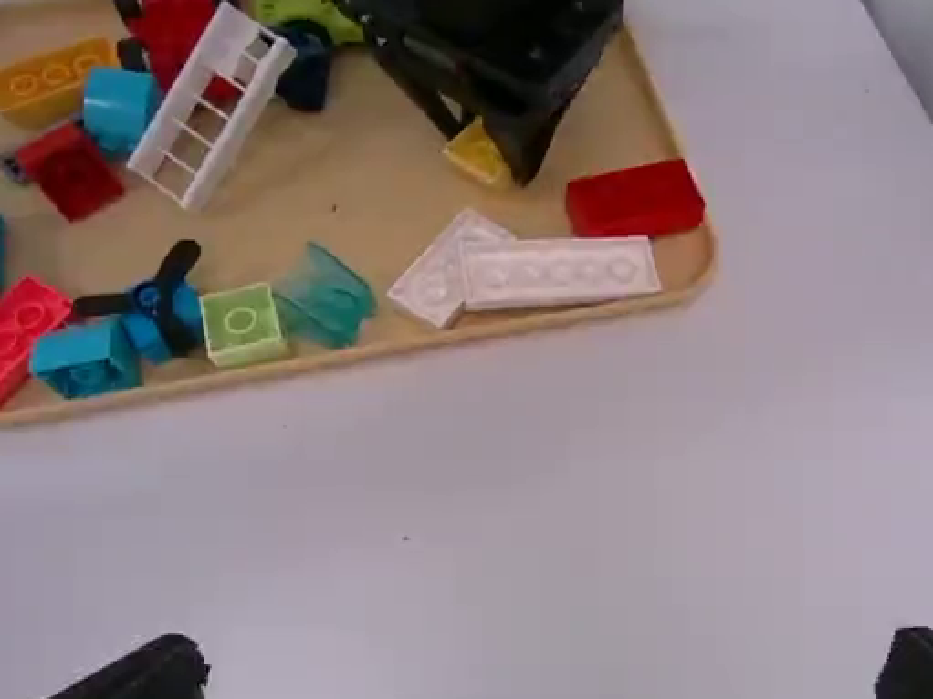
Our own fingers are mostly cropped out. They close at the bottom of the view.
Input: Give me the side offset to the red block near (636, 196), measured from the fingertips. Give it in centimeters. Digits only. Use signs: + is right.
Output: 4.5
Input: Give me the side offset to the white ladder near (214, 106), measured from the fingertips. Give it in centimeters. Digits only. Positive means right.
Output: -17.2
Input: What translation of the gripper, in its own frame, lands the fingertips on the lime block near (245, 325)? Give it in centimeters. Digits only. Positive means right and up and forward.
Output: [-13.5, -3.3, 23.4]
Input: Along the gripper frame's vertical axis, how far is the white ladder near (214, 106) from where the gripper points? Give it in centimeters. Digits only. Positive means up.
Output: 5.4
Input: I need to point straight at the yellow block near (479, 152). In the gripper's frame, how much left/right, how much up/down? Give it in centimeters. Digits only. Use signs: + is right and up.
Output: [-3.5, 3.1]
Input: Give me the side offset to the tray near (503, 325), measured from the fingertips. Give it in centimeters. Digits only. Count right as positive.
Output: -2.1
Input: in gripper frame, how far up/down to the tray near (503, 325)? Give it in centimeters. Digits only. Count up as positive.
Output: -4.1
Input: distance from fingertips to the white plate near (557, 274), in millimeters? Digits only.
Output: 269
